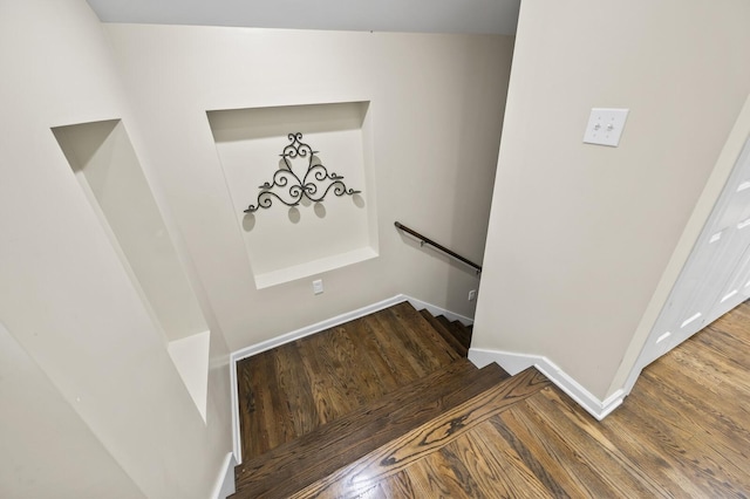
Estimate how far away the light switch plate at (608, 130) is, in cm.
99.8
